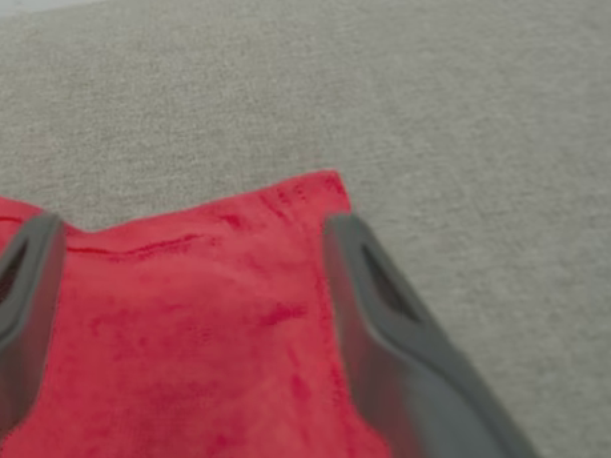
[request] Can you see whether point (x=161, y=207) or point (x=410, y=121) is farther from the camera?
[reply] point (x=410, y=121)
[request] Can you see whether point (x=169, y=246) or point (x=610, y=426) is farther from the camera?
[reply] point (x=169, y=246)
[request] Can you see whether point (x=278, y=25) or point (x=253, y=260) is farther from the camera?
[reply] point (x=278, y=25)
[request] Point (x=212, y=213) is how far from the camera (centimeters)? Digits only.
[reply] 18.6
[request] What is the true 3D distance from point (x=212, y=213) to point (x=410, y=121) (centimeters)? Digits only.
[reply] 7.8
